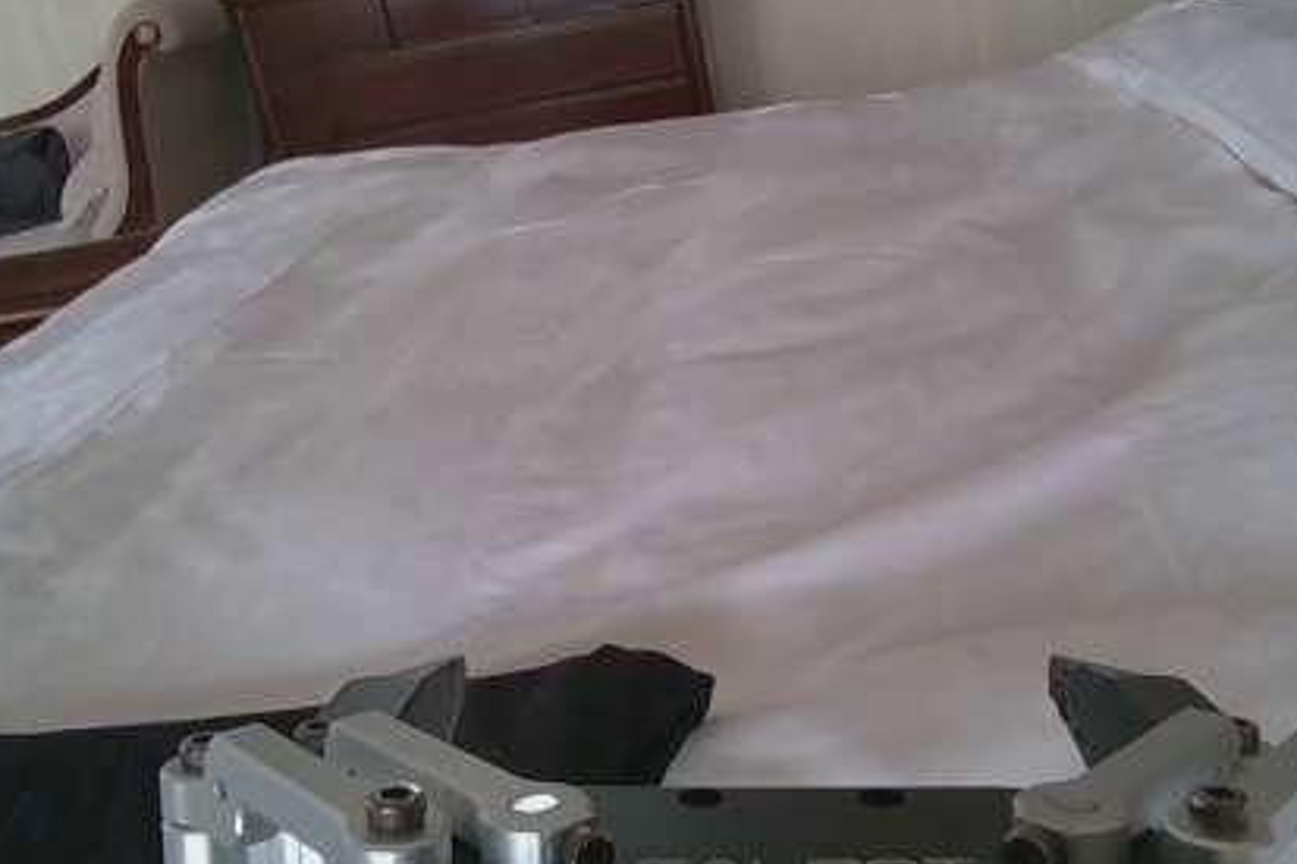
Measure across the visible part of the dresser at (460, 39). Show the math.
Physical size ~ 113.3 cm
Opposite edges: (250, 71), (691, 4)
Size in pixels = sqrt((691 - 250)**2 + (71 - 4)**2) = 446 px
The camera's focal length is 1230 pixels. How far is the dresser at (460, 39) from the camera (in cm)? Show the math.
Distance from the camera = focal length * physical size / size in pixels = 1230 * 113.3 / 446 = 312.5 cm
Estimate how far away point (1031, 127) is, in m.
1.187
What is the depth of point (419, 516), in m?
0.639
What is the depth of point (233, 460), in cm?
74.2
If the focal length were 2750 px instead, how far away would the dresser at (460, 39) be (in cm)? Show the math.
Distance from the camera = focal length * physical size / size in pixels = 2750 * 113.3 / 446 = 698.6 cm
